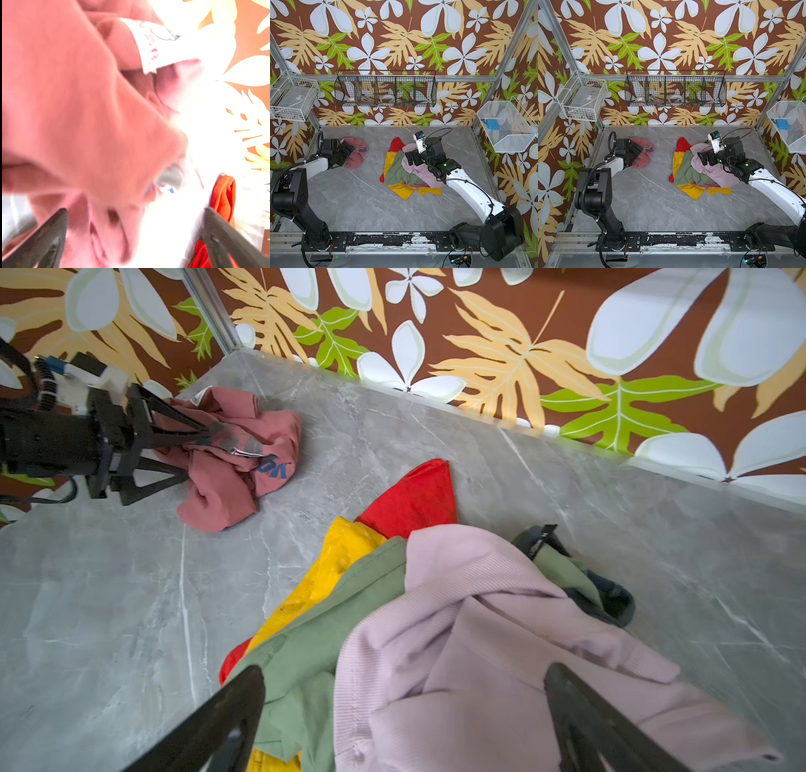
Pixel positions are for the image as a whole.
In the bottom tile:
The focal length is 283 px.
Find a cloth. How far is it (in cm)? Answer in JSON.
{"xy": [227, 487], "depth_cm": 38.5}
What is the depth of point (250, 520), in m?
0.41
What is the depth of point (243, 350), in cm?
64.8
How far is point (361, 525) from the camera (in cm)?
30.7
